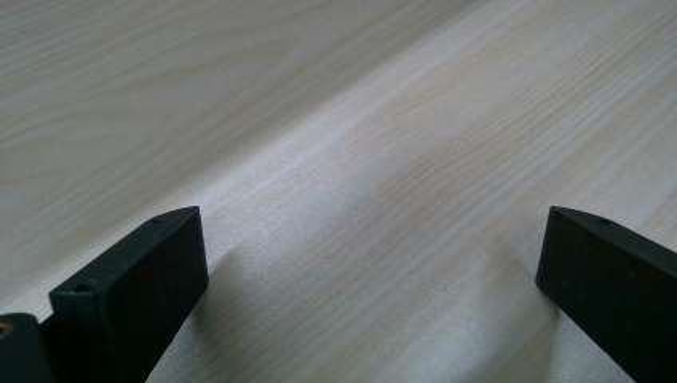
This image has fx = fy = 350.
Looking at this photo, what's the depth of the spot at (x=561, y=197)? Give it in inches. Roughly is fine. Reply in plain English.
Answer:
The depth of the spot at (x=561, y=197) is 5in.
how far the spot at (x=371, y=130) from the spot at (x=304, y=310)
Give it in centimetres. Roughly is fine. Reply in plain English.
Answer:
The direct distance between the spot at (x=371, y=130) and the spot at (x=304, y=310) works out to 7cm.
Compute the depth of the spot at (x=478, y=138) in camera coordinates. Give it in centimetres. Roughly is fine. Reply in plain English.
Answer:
In camera coordinates, the spot at (x=478, y=138) has a depth of 14cm.
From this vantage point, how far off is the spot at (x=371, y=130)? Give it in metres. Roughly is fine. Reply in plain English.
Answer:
In camera coordinates, the spot at (x=371, y=130) has a depth of 0.14m.
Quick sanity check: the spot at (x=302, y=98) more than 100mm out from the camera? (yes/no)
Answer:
yes
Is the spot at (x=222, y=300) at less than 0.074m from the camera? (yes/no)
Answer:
no
